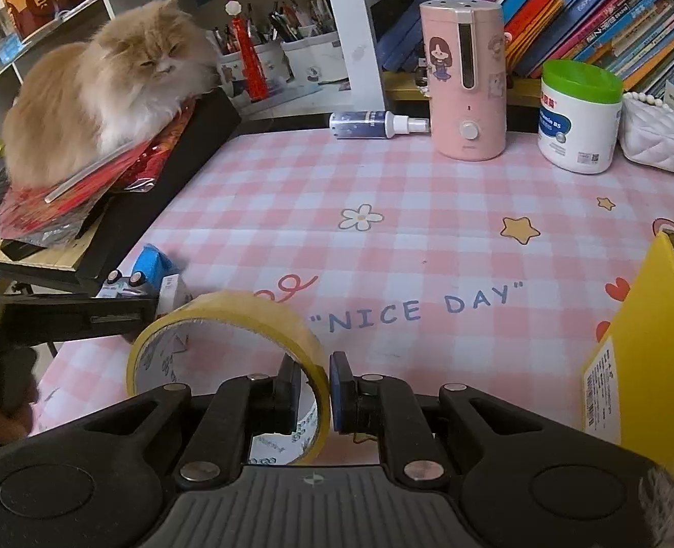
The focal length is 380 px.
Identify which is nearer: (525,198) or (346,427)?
(346,427)

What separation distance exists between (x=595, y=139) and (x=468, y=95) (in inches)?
5.23

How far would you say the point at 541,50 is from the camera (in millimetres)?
375

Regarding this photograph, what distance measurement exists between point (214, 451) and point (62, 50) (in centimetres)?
61.6

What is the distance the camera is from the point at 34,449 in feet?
0.157

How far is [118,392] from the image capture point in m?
0.245

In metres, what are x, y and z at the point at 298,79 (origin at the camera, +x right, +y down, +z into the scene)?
(-0.062, -0.332, 0.591)

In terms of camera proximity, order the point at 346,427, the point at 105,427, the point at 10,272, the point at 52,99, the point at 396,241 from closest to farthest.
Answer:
the point at 105,427, the point at 346,427, the point at 396,241, the point at 52,99, the point at 10,272

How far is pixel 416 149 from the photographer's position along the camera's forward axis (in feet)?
1.295

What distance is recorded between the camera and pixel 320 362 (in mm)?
124

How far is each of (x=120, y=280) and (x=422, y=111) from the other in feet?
1.249

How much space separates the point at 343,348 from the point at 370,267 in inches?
2.87

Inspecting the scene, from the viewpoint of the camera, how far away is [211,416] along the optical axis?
7.4 centimetres

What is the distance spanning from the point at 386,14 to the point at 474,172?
10.10 inches

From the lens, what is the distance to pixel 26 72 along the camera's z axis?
0.571 m

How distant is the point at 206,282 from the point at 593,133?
38.2 cm

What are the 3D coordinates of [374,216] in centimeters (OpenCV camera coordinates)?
(3.3, -5.0, 32.8)

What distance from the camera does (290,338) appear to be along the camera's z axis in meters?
0.118

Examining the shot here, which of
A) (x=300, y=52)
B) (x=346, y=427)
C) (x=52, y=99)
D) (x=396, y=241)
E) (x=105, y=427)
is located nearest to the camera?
(x=105, y=427)

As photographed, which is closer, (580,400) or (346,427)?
(346,427)

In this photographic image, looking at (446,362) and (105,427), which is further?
(446,362)

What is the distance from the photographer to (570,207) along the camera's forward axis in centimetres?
29.4

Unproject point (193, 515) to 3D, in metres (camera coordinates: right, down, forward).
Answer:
(-0.020, 0.035, 0.044)
